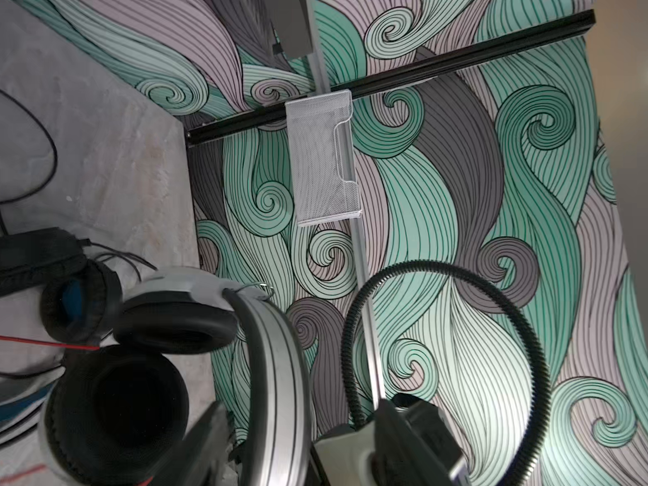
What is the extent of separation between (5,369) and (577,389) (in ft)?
3.24

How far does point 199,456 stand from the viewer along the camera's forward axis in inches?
2.54

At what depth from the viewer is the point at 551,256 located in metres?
0.66

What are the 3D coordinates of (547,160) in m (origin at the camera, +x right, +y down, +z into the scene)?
(0.488, -0.169, 0.669)

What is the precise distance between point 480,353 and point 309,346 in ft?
1.31

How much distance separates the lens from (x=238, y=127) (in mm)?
761

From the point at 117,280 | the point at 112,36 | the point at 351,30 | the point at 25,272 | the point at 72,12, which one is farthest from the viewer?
the point at 351,30

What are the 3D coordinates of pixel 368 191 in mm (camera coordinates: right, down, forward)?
(108, -119, 720)

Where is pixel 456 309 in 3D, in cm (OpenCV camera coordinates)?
(30.6, 14.6, 67.9)

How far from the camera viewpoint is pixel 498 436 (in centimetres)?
65.4

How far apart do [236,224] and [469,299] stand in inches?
24.12

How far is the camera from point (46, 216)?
35.4 cm

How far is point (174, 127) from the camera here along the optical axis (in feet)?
2.24

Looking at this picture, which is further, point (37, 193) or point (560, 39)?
point (560, 39)

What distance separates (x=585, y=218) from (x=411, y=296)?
38.9cm

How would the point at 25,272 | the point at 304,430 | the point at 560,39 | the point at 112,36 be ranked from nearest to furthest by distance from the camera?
the point at 304,430, the point at 25,272, the point at 112,36, the point at 560,39

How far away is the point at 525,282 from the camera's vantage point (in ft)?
2.17

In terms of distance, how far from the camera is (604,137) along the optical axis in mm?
657

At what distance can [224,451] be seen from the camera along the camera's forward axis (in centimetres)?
8.9

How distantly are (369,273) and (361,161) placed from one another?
0.875 feet

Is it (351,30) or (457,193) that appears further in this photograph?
(457,193)

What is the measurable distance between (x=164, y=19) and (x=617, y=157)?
0.92 m

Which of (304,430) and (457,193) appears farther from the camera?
(457,193)
